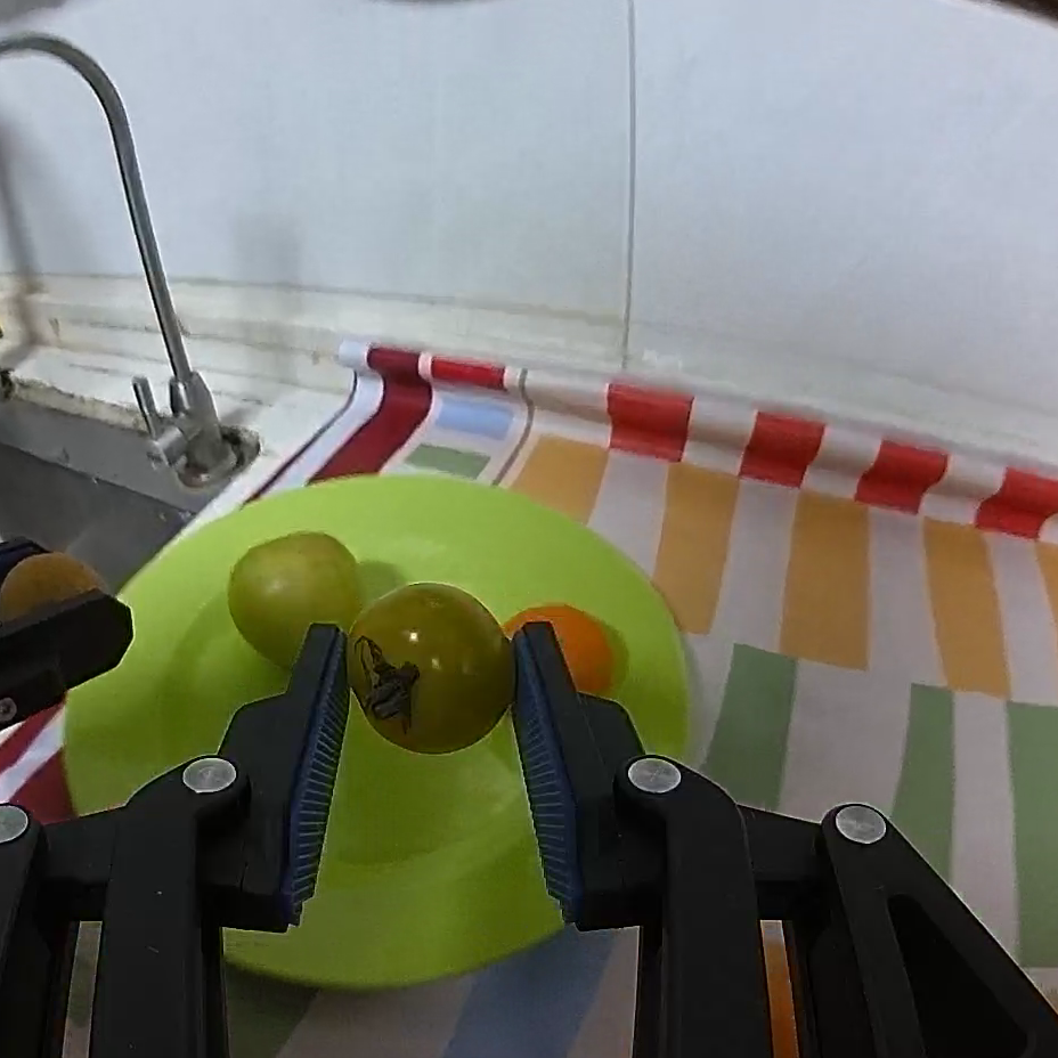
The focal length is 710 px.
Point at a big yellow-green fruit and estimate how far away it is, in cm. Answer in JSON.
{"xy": [294, 583], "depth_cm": 23.6}
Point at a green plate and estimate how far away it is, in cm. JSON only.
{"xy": [428, 886], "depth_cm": 17.7}
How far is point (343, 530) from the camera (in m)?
0.307
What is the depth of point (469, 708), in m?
0.109
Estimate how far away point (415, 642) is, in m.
0.110
